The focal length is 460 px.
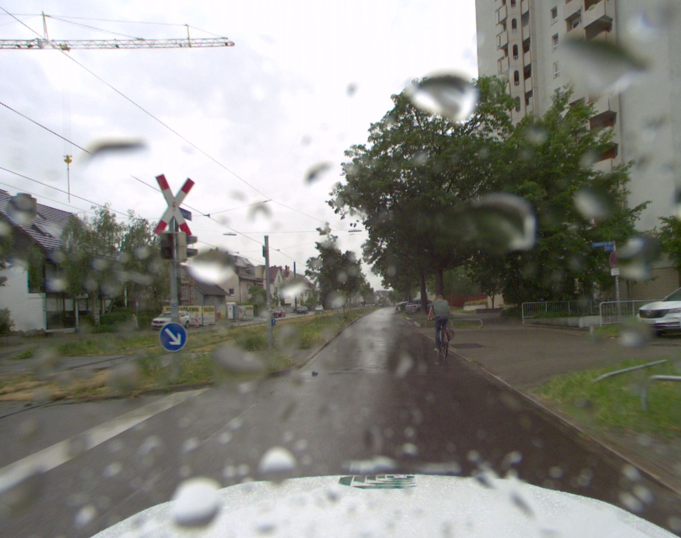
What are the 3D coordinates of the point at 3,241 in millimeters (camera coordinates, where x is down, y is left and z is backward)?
(-1384, 17986, -26396)

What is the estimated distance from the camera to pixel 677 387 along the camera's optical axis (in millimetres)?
5920

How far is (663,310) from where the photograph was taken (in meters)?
14.0

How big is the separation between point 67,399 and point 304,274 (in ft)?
91.5

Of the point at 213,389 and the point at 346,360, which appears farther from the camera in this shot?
the point at 346,360

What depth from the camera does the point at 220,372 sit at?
9.73m

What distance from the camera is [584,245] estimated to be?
79.3 ft

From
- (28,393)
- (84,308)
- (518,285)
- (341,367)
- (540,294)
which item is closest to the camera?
(28,393)

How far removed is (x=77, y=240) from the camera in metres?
34.6

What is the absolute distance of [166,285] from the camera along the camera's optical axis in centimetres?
4756

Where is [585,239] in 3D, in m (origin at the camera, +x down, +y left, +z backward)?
(-1.83, -15.72, -28.75)

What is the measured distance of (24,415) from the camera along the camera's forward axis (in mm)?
7139

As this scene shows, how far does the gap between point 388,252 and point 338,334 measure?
15.6m

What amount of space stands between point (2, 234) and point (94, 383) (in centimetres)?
2108

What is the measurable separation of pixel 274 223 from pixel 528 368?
615cm

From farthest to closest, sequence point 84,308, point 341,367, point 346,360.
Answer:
point 84,308
point 346,360
point 341,367

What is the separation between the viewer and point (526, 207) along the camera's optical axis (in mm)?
24522

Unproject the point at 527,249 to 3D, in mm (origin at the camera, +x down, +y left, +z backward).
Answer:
(-1238, -12248, -29440)

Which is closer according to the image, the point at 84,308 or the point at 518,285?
the point at 518,285

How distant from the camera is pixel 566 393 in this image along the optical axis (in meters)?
6.44

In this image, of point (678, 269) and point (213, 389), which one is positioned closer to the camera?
point (213, 389)

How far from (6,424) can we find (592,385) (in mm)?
8163

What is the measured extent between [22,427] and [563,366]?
937 cm
